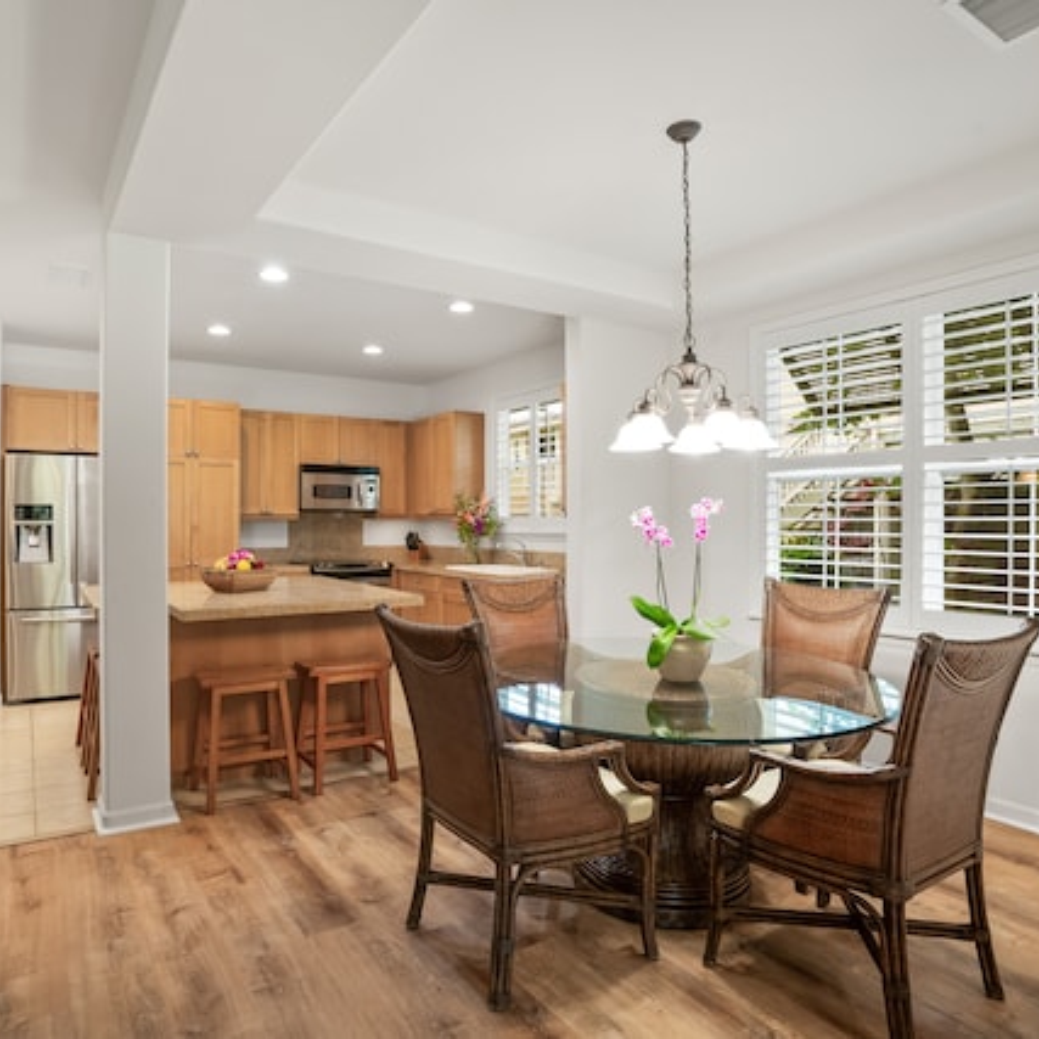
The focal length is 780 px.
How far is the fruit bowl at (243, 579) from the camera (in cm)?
387.1
